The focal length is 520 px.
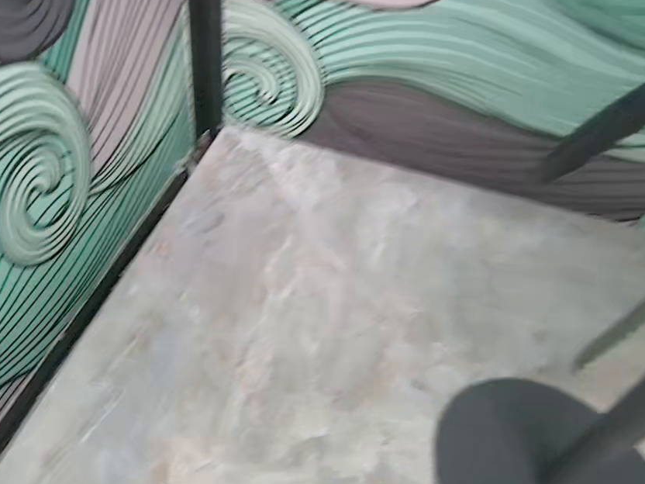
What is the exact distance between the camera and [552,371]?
17.34 inches

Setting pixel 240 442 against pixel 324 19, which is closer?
pixel 240 442

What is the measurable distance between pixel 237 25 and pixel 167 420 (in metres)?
0.382

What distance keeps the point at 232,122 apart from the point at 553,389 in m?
0.405

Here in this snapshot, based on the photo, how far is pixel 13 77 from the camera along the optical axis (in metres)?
0.295

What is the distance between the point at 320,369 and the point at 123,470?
0.156 m

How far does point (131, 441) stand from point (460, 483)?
0.218m

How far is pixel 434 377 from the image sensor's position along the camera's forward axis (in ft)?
1.377

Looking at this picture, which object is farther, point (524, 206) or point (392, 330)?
point (524, 206)

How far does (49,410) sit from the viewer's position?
13.66 inches

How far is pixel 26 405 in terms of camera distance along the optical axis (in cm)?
38.0

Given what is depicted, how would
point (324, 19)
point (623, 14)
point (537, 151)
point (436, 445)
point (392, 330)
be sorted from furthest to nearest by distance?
point (537, 151) > point (324, 19) > point (623, 14) > point (392, 330) > point (436, 445)

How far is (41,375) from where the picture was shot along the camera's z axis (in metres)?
0.398

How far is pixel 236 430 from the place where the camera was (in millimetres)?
365

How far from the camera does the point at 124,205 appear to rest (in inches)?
18.86

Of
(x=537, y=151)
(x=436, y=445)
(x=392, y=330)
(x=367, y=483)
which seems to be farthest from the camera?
(x=537, y=151)

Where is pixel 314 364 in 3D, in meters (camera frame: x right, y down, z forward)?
(-0.010, 0.087, 0.409)

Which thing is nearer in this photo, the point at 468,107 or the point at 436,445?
the point at 436,445

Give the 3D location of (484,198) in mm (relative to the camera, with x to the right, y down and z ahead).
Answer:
(153, -42, 562)

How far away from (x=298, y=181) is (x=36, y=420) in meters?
0.319

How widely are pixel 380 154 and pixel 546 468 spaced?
0.334m

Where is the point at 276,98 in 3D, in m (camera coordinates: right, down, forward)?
(-0.056, -0.153, 0.589)

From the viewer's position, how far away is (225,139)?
1.871ft
